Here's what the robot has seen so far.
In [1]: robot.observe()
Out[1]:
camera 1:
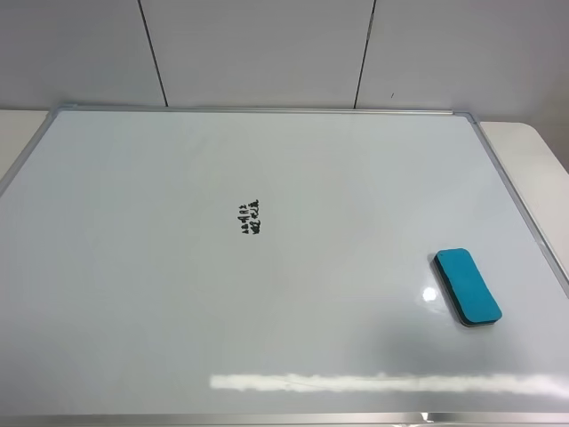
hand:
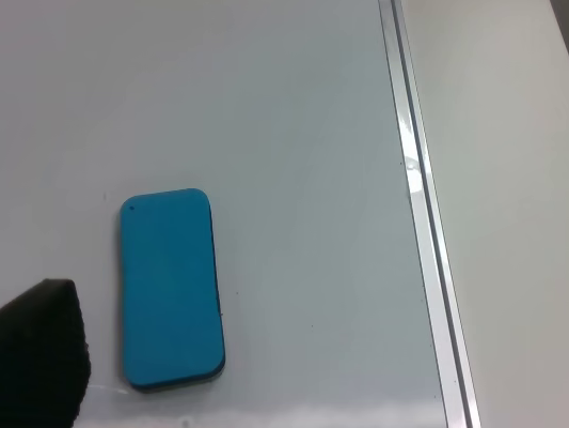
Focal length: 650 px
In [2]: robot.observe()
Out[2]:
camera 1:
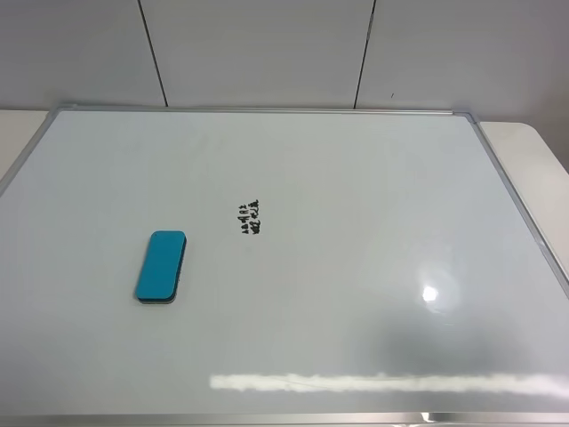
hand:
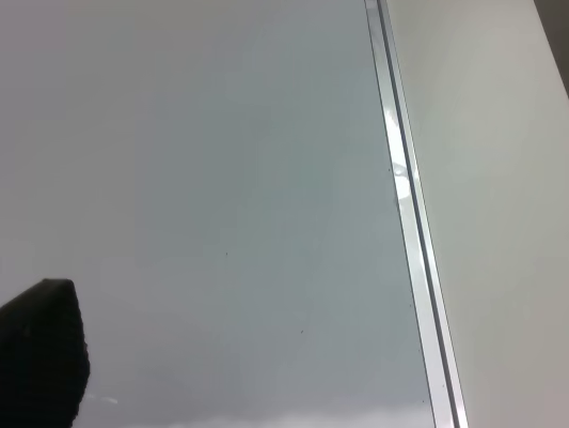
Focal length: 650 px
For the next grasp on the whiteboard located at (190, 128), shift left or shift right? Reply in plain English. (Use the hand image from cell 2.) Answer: Hmm, left.
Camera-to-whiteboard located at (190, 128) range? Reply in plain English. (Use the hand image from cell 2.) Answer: About 489 mm.
